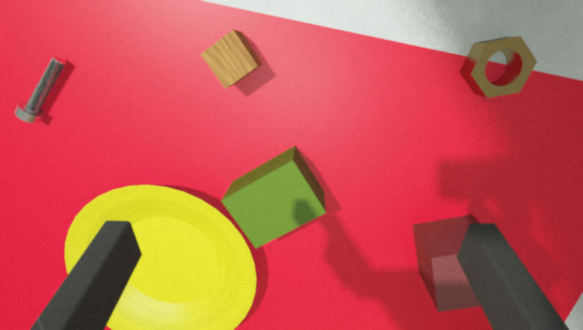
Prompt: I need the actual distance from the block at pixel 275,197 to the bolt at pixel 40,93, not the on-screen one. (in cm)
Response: 17.2cm

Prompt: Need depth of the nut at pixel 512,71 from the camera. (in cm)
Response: 20.6cm

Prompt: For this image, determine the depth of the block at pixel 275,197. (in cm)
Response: 21.5cm

